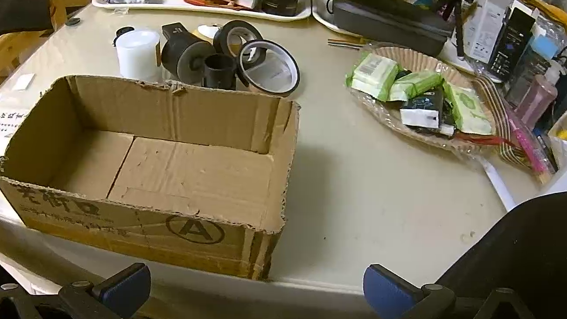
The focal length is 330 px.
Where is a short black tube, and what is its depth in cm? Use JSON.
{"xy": [219, 70], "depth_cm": 33.9}
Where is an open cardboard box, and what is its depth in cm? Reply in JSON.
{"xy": [158, 173], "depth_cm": 29.8}
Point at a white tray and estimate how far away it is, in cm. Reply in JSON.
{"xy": [201, 7], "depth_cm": 49.6}
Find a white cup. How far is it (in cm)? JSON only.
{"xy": [138, 53], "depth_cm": 33.4}
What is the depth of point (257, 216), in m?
0.282
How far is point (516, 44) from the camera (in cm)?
43.5
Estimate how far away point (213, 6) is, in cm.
51.5
